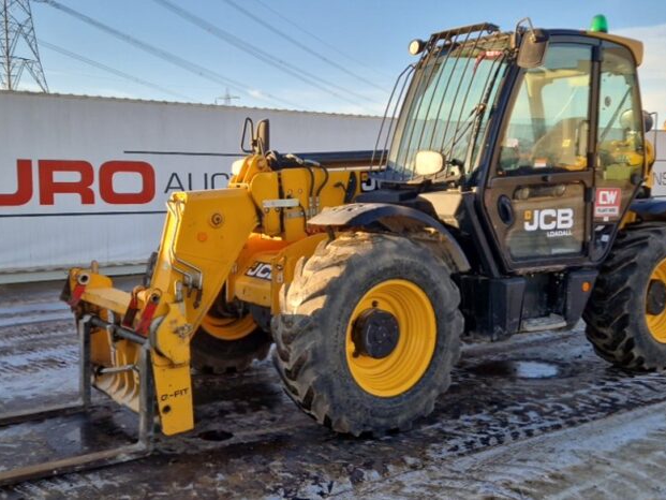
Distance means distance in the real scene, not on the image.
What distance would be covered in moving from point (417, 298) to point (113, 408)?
85.4 inches

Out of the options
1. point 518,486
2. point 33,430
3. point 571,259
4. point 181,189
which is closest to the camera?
point 518,486

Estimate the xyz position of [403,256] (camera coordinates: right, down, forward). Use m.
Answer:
(0.42, 0.04, 4.32)

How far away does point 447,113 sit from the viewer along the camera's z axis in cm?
524

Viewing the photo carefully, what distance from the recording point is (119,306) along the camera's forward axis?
176 inches

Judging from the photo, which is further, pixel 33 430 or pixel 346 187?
pixel 346 187

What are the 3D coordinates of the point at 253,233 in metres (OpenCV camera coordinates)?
(-0.57, -0.12, 5.22)

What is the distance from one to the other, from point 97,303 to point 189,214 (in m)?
0.85

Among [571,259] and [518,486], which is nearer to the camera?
[518,486]

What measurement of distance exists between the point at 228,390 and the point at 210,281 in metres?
1.05

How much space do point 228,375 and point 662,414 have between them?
122 inches

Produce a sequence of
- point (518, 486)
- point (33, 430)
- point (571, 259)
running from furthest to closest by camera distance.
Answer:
point (571, 259), point (33, 430), point (518, 486)

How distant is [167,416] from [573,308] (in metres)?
3.03

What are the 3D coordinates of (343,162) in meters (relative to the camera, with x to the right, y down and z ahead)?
(0.09, -0.71, 5.93)

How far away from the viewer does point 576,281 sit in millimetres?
5357

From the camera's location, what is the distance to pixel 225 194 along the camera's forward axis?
4776mm

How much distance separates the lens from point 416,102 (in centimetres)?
550

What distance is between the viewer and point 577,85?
531cm

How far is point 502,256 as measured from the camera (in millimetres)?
5008

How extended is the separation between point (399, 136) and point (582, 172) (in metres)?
1.35

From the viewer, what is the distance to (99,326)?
15.2ft

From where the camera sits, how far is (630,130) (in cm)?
571

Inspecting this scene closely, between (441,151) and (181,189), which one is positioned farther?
(181,189)
